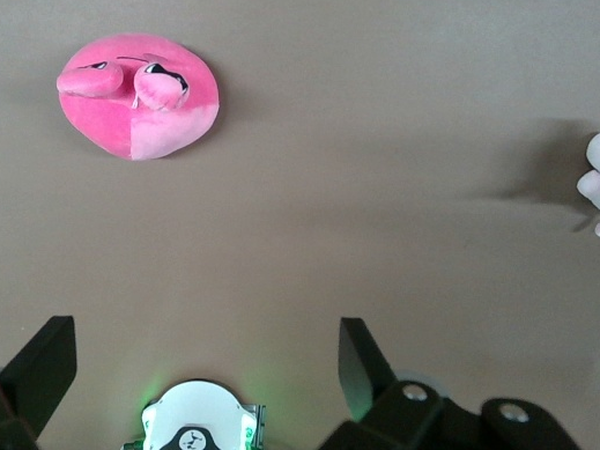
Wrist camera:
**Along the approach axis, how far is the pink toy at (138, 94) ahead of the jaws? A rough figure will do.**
29 centimeters

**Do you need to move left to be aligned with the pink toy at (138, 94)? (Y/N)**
Y

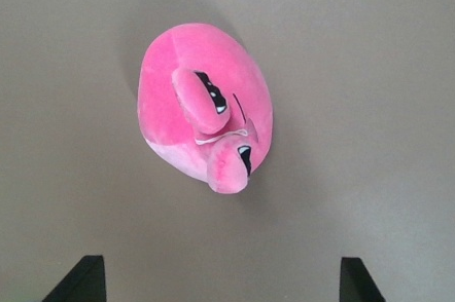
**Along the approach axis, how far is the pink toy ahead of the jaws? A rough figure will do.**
17 centimeters

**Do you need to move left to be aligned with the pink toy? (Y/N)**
Y

